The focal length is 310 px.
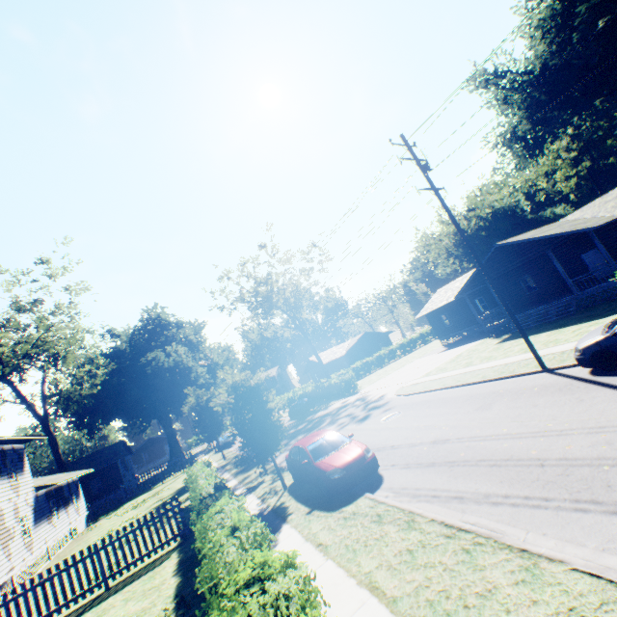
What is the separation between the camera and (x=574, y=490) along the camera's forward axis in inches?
216

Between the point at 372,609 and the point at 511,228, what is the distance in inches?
2363

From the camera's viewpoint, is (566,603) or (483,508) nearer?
(566,603)

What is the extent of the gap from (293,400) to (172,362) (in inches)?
795

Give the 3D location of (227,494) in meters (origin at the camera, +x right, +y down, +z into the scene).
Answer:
(-2.14, 4.87, 8.10)

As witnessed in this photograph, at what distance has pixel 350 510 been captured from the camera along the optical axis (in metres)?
8.29

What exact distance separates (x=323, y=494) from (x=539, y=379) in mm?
9061

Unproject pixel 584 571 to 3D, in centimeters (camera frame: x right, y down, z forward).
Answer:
(352, 335, 393)

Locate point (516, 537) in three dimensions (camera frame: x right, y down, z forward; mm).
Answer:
(3428, 3778, 5090)

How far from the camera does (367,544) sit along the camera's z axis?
6.52m

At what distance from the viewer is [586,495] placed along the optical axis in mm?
5262

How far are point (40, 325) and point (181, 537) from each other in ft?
107

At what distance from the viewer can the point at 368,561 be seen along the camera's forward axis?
236 inches

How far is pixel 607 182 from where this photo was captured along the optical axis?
54.5 m

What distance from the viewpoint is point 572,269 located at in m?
24.7

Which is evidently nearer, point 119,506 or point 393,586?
point 393,586

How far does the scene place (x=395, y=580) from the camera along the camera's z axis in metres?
5.21

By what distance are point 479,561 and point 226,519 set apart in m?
4.94

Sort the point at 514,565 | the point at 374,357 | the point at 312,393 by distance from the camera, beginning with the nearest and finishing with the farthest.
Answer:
the point at 514,565, the point at 312,393, the point at 374,357

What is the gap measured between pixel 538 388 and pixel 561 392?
1.20 m

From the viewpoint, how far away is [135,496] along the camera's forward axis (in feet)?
109

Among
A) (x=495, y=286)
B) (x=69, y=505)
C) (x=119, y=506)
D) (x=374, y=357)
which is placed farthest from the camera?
(x=374, y=357)
